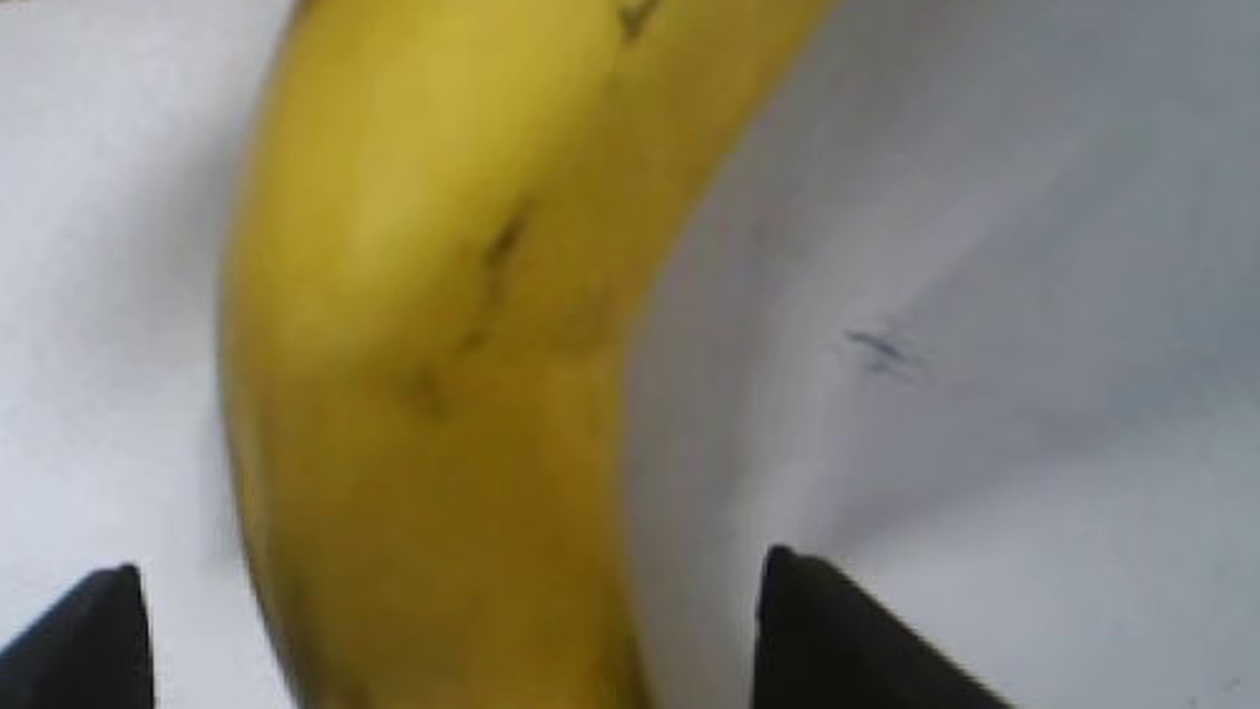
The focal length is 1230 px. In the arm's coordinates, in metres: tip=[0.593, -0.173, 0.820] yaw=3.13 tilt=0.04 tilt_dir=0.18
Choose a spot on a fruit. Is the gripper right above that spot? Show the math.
Fruit: at (481, 461)
Going straight down, the gripper lands at: (448, 647)
Gap right in the picture ≈ 0.003 m
Gap up in the picture ≈ 0.029 m
Picture right, in the arm's axes = (cos(yaw), sin(yaw)) = (cos(3.13), sin(3.13)) = (-1.000, 0.012)
Picture up, in the arm's axes = (-sin(yaw), cos(yaw)) = (-0.012, -1.000)
Move = gap right × picture right + gap up × picture up = 0.003 × (-1.000, 0.012) + 0.029 × (-0.012, -1.000) = (-0.003, -0.029) m
Goal = tip + move = (0.593, -0.173) + (-0.003, -0.029) = (0.590, -0.202) m
Distance to move = √((-0.003)² + (-0.029)²) = 0.029 m
Lined up (within 0.02 m)? 0.029 ≥ 0.02, so no
